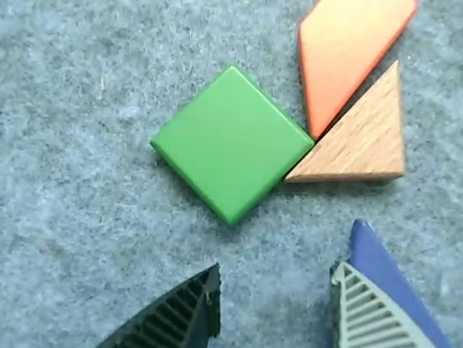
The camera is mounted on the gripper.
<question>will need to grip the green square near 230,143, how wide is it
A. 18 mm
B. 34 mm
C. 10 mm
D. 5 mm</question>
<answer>B.</answer>
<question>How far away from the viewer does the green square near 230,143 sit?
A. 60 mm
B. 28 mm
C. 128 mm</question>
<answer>C.</answer>
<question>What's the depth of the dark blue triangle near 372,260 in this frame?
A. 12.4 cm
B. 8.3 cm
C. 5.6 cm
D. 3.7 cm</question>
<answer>A.</answer>
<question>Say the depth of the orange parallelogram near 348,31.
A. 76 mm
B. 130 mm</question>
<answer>B.</answer>
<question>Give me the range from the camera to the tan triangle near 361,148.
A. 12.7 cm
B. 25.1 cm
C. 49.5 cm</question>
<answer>A.</answer>
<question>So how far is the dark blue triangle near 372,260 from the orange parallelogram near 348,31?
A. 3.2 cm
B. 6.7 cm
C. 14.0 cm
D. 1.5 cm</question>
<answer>B.</answer>
